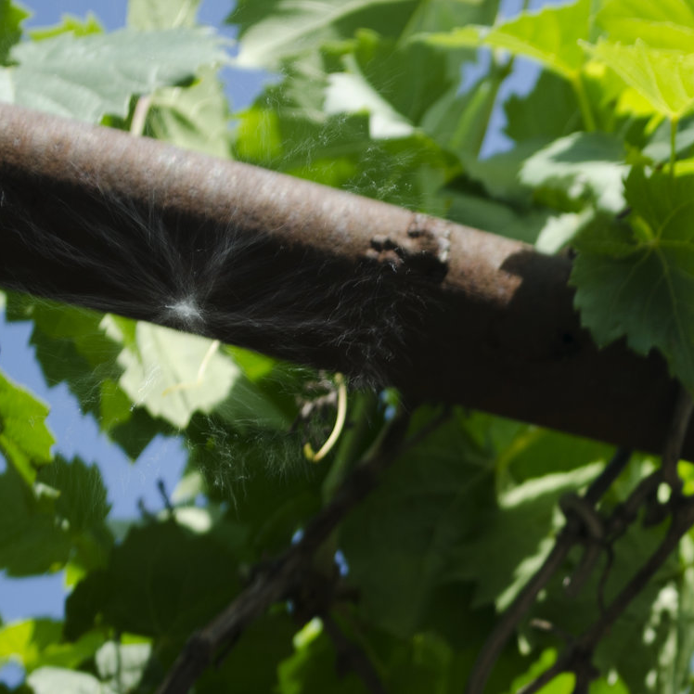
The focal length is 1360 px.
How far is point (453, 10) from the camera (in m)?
0.671
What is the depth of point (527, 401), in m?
0.429
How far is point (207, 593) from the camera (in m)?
0.569
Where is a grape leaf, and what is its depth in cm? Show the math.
Position in the image: (663, 274)
Edges: (666, 173), (671, 372)
Span in the image = √((671 − 666)² + (372 − 173)²) = 199 px
Actual span ≈ 6.5 cm
Distance from the camera = focal length × actual span / span in the image = 1360 × 6.5 / 199 = 44.4 cm
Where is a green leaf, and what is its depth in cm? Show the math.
Position in the image: (416, 527)
Edges: (371, 618), (465, 429)
Span in the image = √((465 − 371)² + (618 − 429)²) = 211 px
Actual span ≈ 9.1 cm
Distance from the camera = focal length × actual span / span in the image = 1360 × 9.1 / 211 = 58.7 cm
